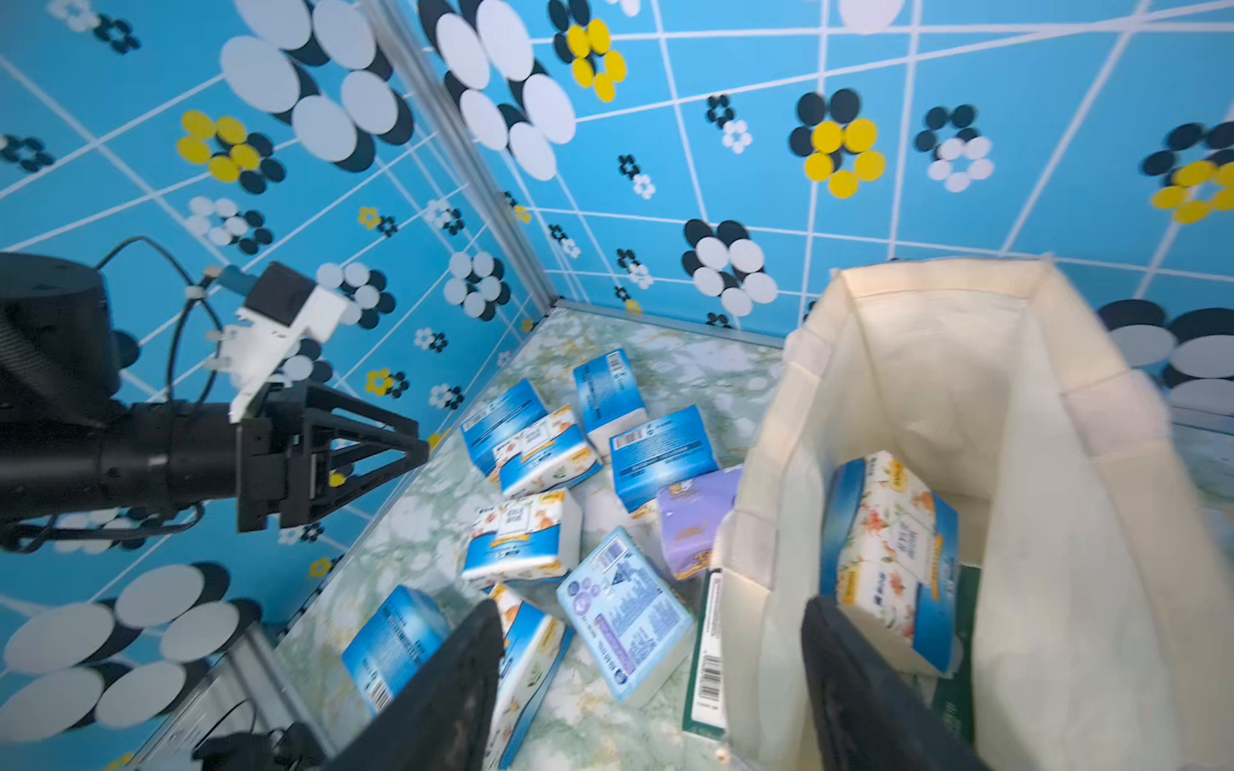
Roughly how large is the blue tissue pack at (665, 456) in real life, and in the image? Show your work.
Real size ≈ 12.9 cm
Edges: (614, 478), (708, 438)
Size in the image = √((708 - 614)² + (478 - 438)²) = 102 px
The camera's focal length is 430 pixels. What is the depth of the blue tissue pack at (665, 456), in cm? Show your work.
Distance from the camera = focal length · real size / size in the image = 430 · 12.9 / 102 = 54.4 cm
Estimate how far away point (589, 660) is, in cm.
48.4
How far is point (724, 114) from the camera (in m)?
0.513
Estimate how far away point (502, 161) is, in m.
0.746
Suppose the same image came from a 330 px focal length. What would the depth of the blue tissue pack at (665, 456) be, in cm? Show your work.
Distance from the camera = focal length · real size / size in the image = 330 · 12.9 / 102 = 41.7 cm
